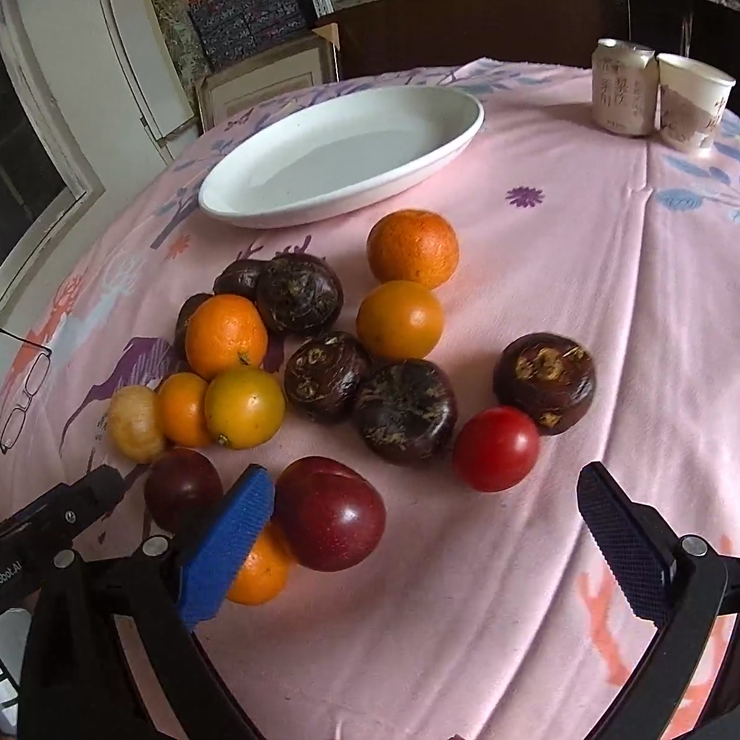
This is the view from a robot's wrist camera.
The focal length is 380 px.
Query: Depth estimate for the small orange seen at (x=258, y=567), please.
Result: 10.6 cm.
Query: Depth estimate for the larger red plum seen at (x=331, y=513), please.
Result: 10.6 cm.
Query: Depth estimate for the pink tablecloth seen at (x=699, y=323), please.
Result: 15.1 cm.
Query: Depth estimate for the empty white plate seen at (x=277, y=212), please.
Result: 20.7 cm.
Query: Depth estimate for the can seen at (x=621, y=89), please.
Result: 23.3 cm.
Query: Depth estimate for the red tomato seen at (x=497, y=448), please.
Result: 12.0 cm.
